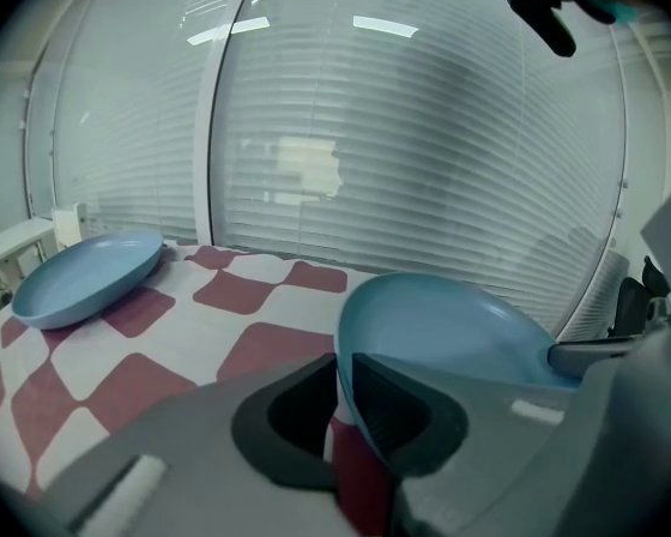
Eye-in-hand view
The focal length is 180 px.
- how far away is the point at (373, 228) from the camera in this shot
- 27.8 centimetres
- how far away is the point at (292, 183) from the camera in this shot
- 25.5 centimetres
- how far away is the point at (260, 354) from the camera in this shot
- 12.7 centimetres
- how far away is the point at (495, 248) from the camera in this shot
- 27.3 centimetres
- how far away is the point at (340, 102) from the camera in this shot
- 19.9 centimetres
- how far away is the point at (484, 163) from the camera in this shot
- 21.3 centimetres
